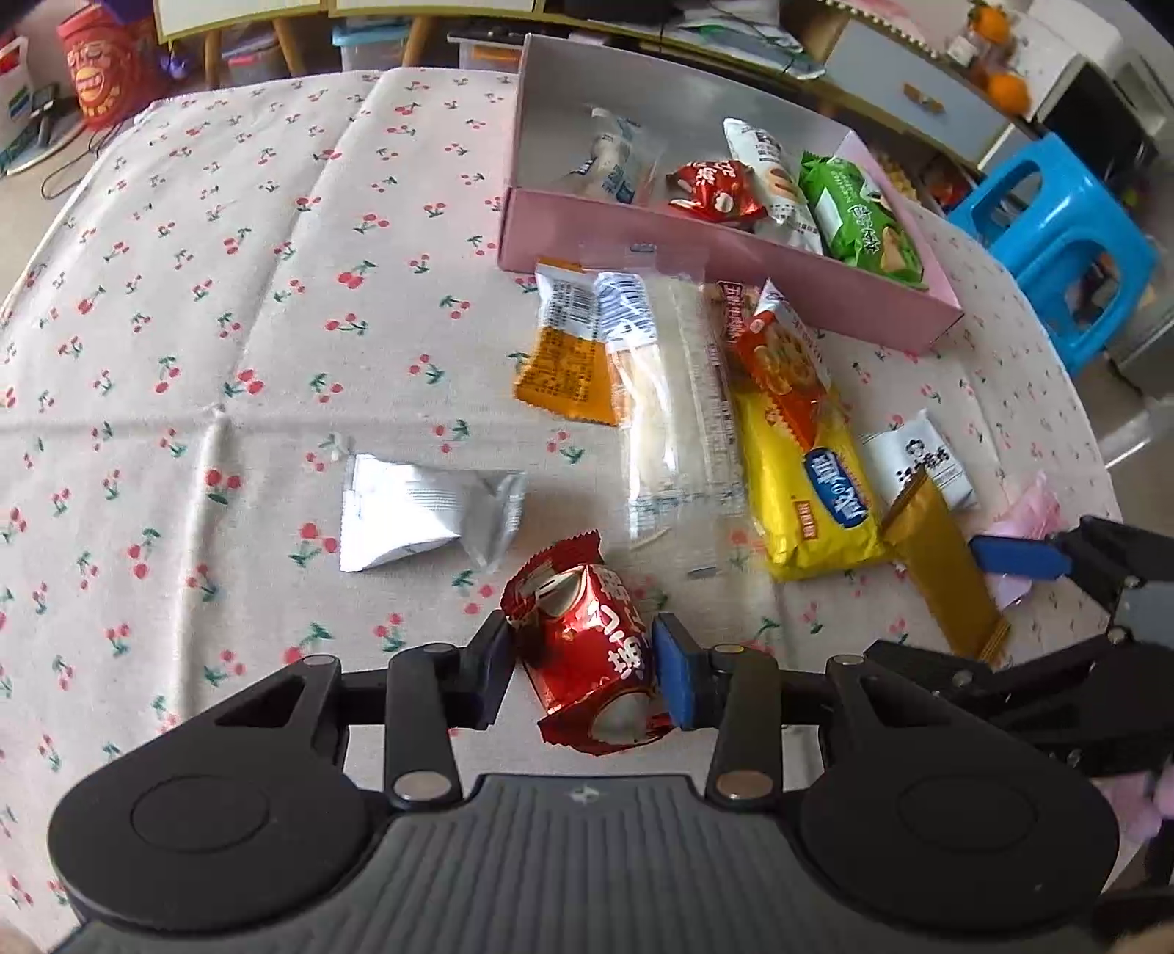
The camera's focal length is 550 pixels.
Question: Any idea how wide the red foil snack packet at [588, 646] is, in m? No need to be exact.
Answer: Approximately 0.03 m.

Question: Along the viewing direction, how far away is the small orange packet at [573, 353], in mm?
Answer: Approximately 199 mm.

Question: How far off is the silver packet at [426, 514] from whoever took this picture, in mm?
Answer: Approximately 160 mm.

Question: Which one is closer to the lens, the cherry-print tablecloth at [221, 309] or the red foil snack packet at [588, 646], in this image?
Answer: The red foil snack packet.

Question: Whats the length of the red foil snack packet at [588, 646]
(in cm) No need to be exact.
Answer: Approximately 6 cm.

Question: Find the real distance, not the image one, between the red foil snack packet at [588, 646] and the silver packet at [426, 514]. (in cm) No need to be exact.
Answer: Approximately 6 cm.

